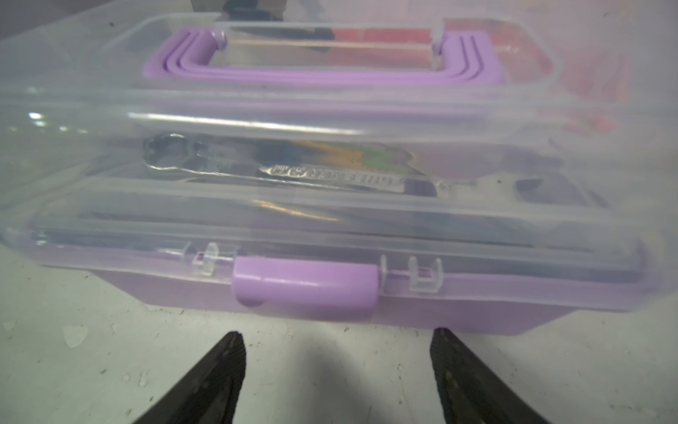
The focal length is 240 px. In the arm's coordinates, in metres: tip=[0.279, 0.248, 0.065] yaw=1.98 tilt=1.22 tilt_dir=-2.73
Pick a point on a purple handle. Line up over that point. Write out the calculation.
Purple handle: at (321, 290)
Going straight down, the gripper lands at: (336, 374)
Gap right in the image: about -0.005 m
Gap up in the image: about 0.009 m
Image right, in the arm's axes = (cos(yaw), sin(yaw)) = (cos(1.98), sin(1.98)) = (-0.398, 0.917)
Image up, in the arm's axes = (-sin(yaw), cos(yaw)) = (-0.917, -0.398)
Move = gap right * image right + gap up * image up = -0.005 * (-0.398, 0.917) + 0.009 * (-0.917, -0.398) = (-0.006, -0.008) m
Target = tip + move = (0.279, 0.248) + (-0.006, -0.008) = (0.273, 0.240) m
Distance to move = sqrt((-0.006)^2 + (-0.008)^2) = 0.010 m
Lined up before moving (within 0.02 m)? 0.010 < 0.02, so yes
